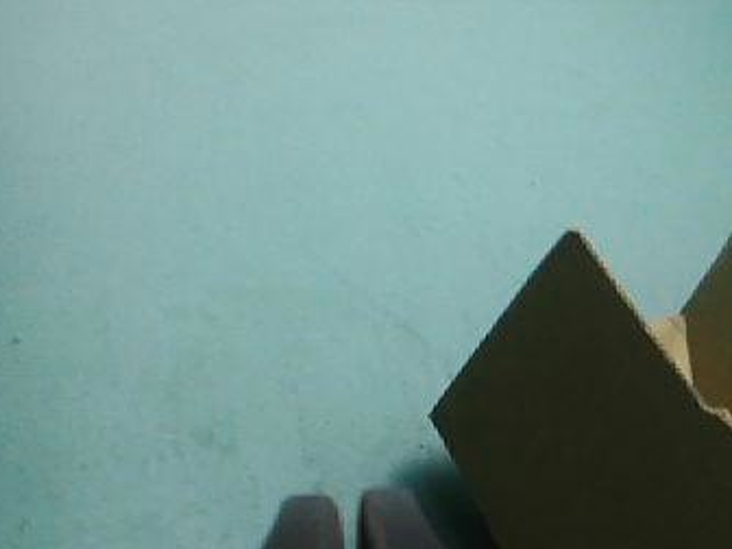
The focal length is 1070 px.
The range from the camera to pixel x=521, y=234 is 465 mm.
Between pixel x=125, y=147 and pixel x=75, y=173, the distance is 26 mm.
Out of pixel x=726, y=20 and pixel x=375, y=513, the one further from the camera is pixel x=726, y=20.
